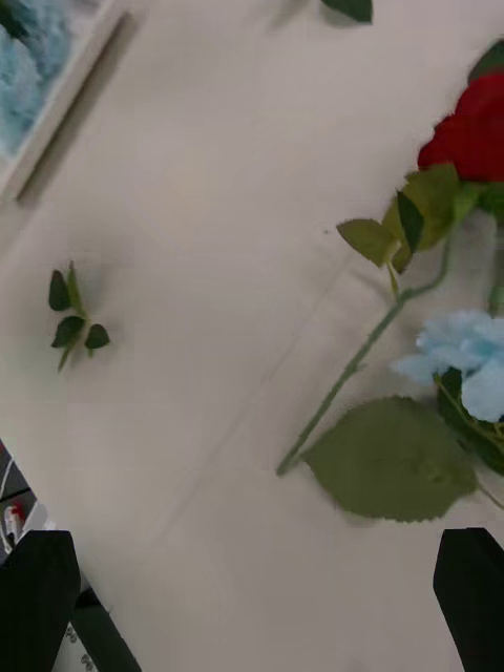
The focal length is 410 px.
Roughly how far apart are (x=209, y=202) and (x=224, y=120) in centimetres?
9.3

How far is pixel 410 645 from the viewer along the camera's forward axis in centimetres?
26.6

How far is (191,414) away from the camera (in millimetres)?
379

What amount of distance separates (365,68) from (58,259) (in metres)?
0.400

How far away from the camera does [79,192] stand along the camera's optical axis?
522 mm

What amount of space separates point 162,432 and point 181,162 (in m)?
0.286

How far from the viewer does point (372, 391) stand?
308 millimetres

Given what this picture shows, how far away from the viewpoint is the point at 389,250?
264 millimetres

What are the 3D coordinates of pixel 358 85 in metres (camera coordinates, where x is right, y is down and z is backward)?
(0.099, -0.224, -0.363)

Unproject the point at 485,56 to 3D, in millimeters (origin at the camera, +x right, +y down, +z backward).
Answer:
(178, -210, -305)

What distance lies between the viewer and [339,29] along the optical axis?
0.383 metres

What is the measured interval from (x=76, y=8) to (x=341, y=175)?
522 millimetres

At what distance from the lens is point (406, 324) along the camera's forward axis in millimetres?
305

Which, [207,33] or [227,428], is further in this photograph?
[207,33]

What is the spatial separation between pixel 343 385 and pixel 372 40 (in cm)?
30.9

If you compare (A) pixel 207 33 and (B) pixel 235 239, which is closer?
(B) pixel 235 239

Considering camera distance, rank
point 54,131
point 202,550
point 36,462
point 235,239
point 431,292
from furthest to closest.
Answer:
1. point 54,131
2. point 36,462
3. point 235,239
4. point 202,550
5. point 431,292

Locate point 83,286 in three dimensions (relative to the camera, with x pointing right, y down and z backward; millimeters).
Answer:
(-191, -60, -483)

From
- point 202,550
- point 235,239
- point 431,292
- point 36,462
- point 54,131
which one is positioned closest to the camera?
point 431,292

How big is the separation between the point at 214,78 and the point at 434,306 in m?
0.347

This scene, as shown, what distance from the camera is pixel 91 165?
0.520 meters

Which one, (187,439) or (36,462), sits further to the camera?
(36,462)

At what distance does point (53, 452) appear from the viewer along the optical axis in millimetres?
454
